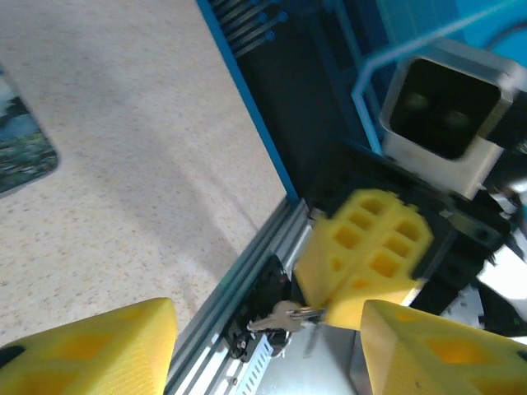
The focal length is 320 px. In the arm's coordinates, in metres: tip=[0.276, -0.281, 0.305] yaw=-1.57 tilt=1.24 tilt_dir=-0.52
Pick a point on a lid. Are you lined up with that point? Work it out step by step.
Lid: pixel (21, 140)
Going straight down, the gripper lands: left of the image
Offset right in the image ≈ -0.030 m, after correcting for the viewing angle (in raw pixels, the point is right of the landing spot)
Offset up in the image ≈ 0.140 m
Image right, in the arm's axes = (cos(yaw), sin(yaw)) = (cos(-1.57), sin(-1.57)) = (0.001, -1.000)
Image up, in the arm's axes = (-sin(yaw), cos(yaw)) = (1.000, 0.001)
Move = offset right · image right + offset up · image up = -0.030 · (0.001, -1.000) + 0.140 · (1.000, 0.001) = (0.140, 0.030) m
Target = tip + move = (0.276, -0.281) + (0.140, 0.030) = (0.416, -0.251) m
Distance to move = √(0.140² + 0.030²) = 0.143 m
Lined up (within 0.02 m)? 0.143 ≥ 0.02, so no
